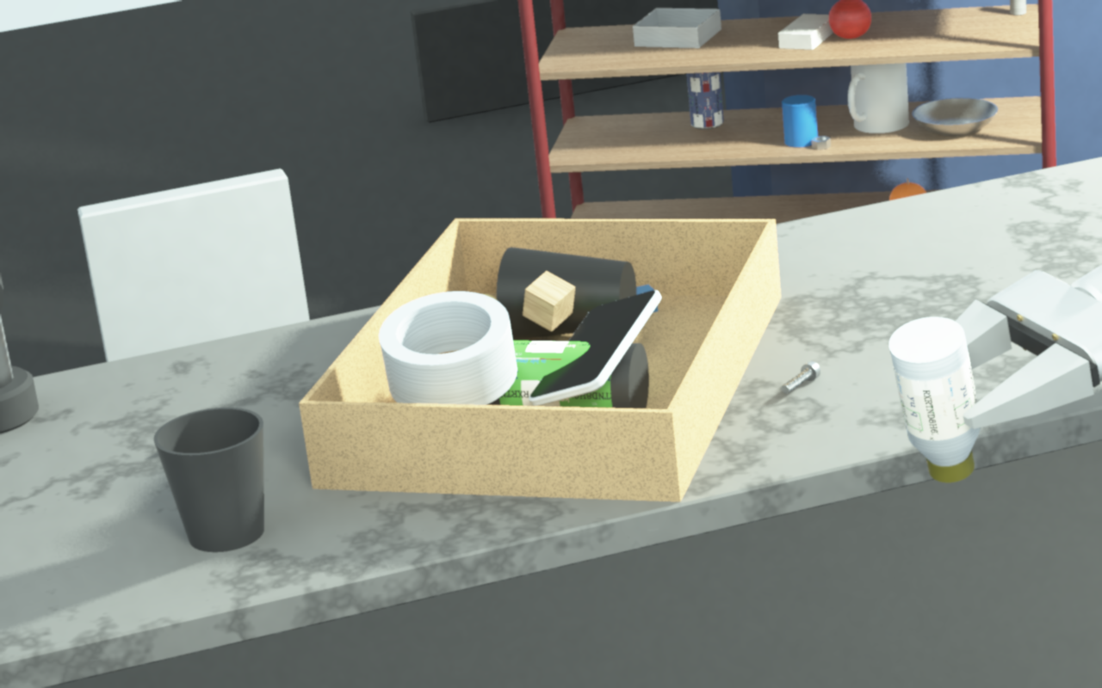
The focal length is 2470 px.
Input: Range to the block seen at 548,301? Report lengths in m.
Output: The camera is 2.1 meters from the block seen at 548,301.
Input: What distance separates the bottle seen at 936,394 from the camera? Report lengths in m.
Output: It's roughly 1.6 meters from the lens.
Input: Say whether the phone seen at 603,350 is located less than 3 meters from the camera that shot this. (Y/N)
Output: Y
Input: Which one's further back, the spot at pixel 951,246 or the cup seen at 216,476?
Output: The spot at pixel 951,246 is the more distant one.
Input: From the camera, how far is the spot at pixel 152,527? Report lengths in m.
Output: It's roughly 1.9 meters from the lens.
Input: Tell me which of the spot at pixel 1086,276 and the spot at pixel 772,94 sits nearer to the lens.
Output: The spot at pixel 1086,276 is closer.
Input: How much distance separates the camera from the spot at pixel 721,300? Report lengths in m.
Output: Looks like 2.2 meters.
